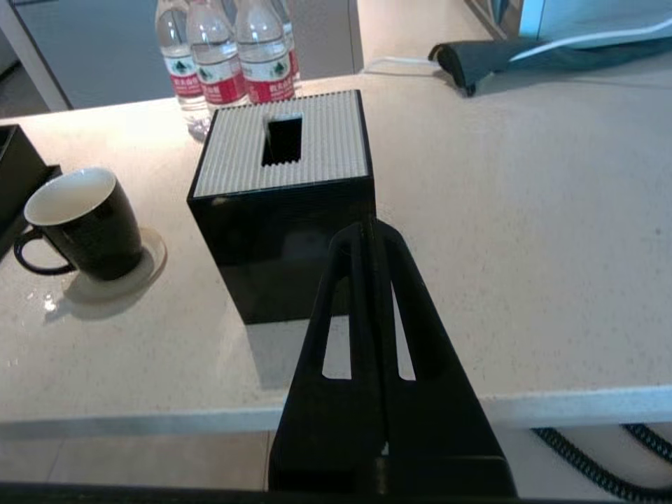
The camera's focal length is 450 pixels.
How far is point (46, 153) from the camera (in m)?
0.699
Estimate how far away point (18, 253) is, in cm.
43.1
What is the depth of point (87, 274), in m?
0.475
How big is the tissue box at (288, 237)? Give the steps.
Actual size ≈ 18.5 cm
Edge pixels: (267, 104), (301, 319)
Size in pixels = √((301 − 267)² + (319 − 104)²) = 218 px
